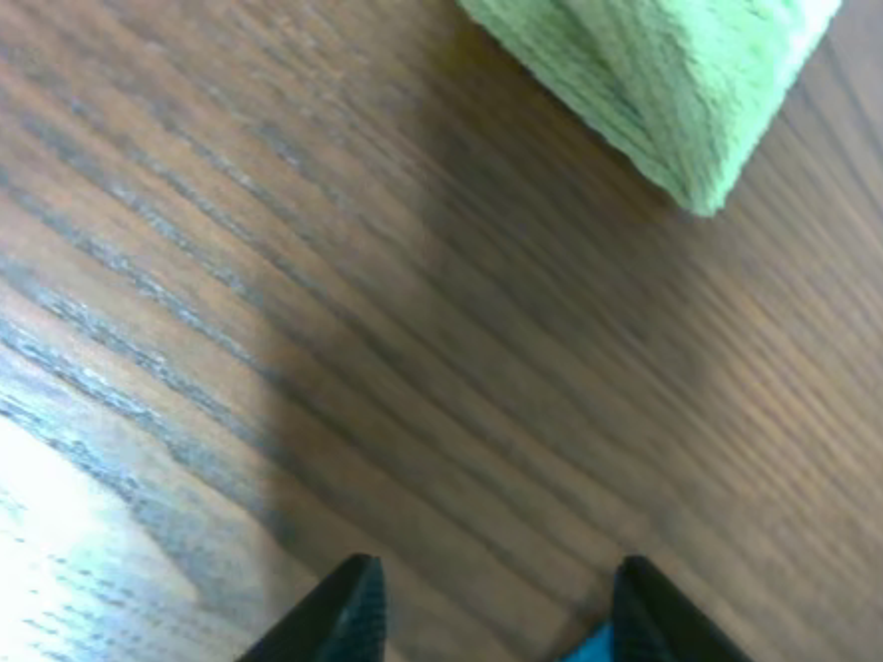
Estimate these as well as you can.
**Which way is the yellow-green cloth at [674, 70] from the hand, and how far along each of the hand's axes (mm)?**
40 millimeters right, 67 millimeters up and 81 millimeters forward to get there.

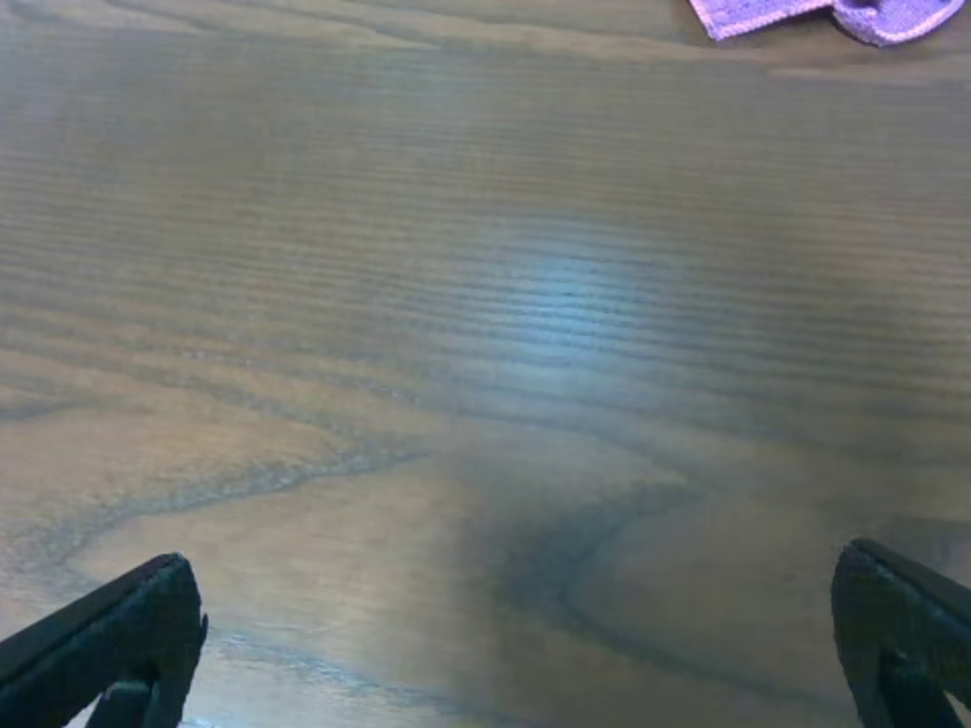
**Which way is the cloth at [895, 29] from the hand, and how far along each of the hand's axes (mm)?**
162 millimeters right, 85 millimeters up and 231 millimeters forward to get there.

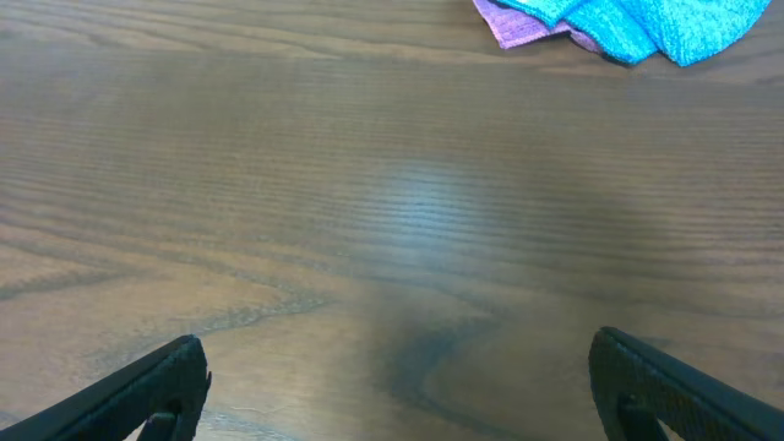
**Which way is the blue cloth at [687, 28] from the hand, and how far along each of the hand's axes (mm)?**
201 millimeters right, 78 millimeters up and 226 millimeters forward to get there.

